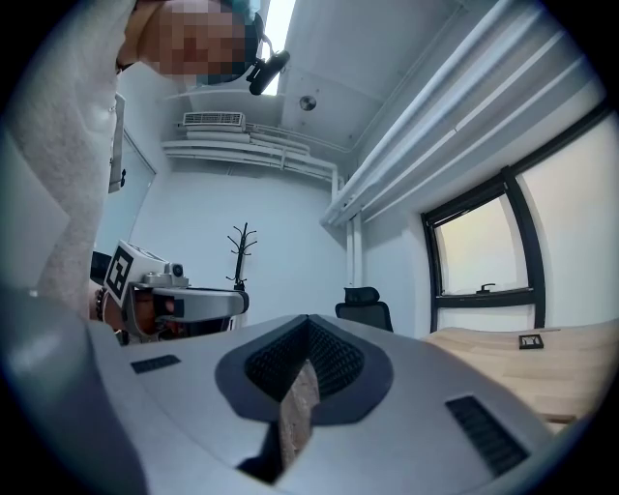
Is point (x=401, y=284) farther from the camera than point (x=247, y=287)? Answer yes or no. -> no
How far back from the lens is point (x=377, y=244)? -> Close to 170 cm.
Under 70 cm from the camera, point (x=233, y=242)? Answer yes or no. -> no
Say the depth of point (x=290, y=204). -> Approximately 224 cm.
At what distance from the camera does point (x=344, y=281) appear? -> Maybe 212 cm.
